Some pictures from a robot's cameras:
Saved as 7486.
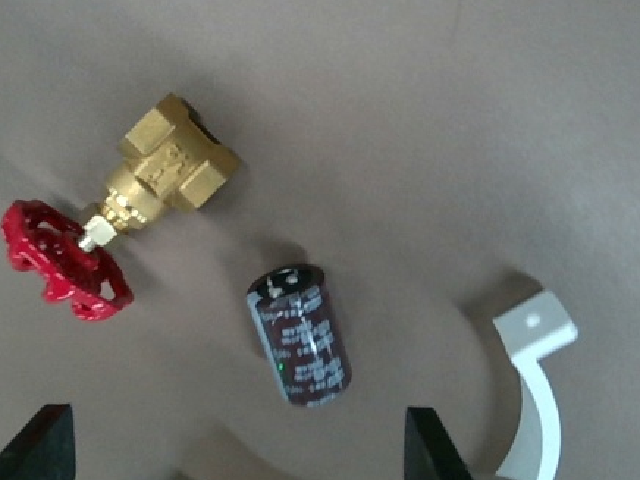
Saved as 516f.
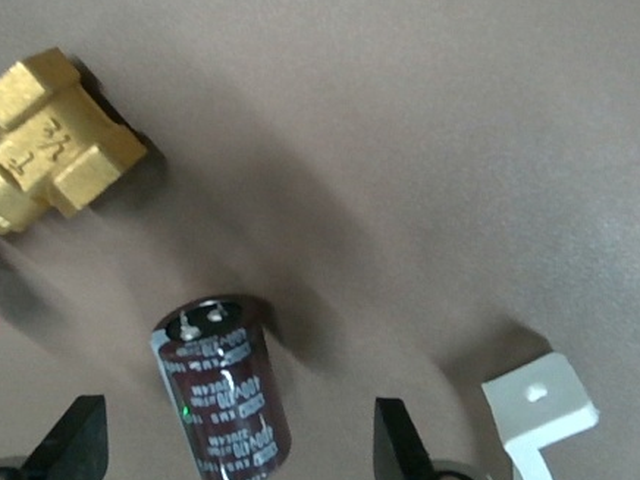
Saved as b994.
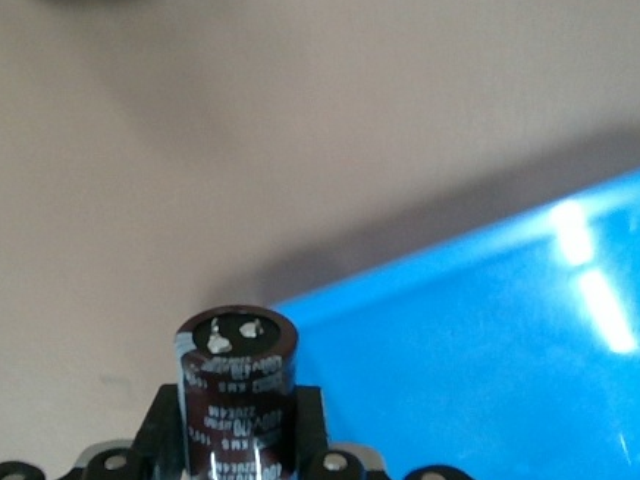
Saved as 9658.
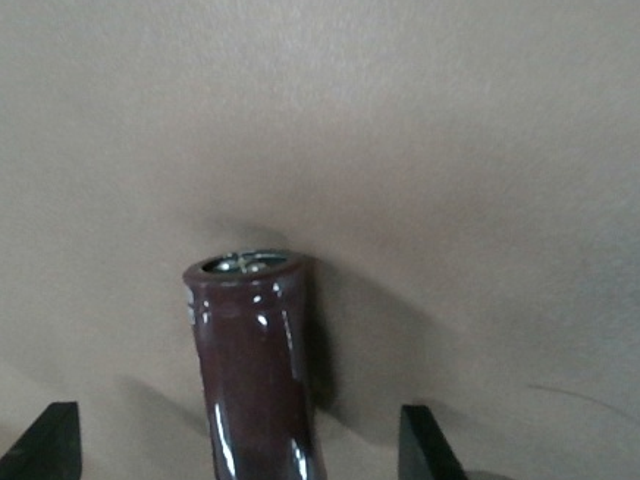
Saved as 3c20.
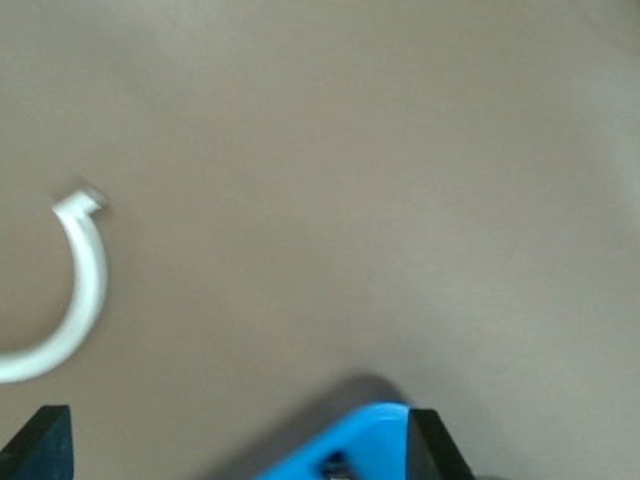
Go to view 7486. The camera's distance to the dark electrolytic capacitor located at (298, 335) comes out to 204 millimetres.
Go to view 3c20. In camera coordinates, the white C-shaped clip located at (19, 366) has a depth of 406 millimetres.
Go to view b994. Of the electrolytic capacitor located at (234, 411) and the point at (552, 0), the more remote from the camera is the point at (552, 0).
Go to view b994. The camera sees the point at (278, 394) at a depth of 136 millimetres.
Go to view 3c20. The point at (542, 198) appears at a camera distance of 443 millimetres.
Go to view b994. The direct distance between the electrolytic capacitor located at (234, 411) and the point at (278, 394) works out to 11 millimetres.
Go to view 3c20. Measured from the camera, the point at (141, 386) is 444 millimetres away.
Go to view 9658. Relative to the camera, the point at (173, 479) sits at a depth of 171 millimetres.
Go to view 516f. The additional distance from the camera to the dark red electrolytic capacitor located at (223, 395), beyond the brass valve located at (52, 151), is 21 millimetres.
